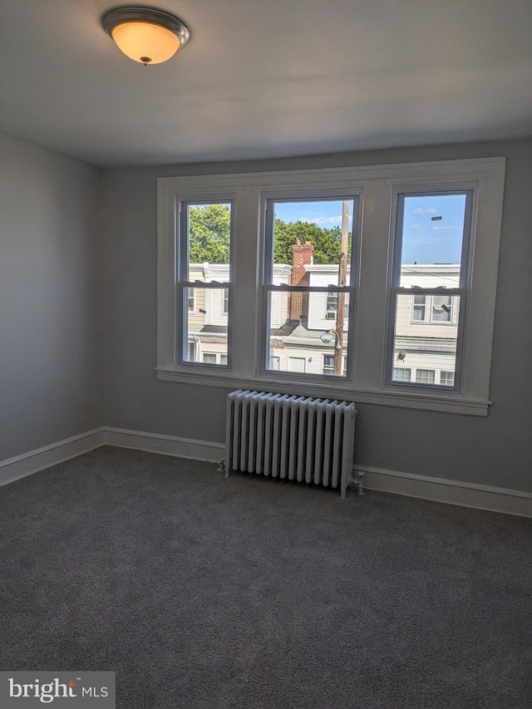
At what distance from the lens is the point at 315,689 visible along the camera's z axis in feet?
5.89

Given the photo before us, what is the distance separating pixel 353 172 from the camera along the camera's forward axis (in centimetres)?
359

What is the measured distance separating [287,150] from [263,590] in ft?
9.97

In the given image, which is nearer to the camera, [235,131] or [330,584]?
[330,584]

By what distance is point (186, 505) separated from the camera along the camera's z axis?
3355 mm

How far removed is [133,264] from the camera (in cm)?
437

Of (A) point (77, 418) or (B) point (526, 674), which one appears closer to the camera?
(B) point (526, 674)

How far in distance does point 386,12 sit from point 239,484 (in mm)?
3162

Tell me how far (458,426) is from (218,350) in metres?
2.11

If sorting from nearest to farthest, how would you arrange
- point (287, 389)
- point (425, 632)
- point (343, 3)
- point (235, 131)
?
point (343, 3) < point (425, 632) < point (235, 131) < point (287, 389)

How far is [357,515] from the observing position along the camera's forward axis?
328 centimetres

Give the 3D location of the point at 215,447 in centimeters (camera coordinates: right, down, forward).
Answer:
(-46, 84, 421)

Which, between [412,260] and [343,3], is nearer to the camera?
[343,3]

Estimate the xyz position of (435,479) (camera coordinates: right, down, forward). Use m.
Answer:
(1.31, 0.96, 3.57)

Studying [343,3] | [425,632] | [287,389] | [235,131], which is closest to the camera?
[343,3]

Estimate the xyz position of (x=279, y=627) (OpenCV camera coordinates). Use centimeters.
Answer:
(6, 125, 213)

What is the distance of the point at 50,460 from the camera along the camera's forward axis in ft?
13.1

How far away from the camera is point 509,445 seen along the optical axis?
11.0ft

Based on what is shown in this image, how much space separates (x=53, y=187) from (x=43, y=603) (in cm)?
313

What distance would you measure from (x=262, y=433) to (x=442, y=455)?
141 cm

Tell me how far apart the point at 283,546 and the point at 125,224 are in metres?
3.17

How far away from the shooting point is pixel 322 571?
8.52ft

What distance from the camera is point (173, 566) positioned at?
8.51ft
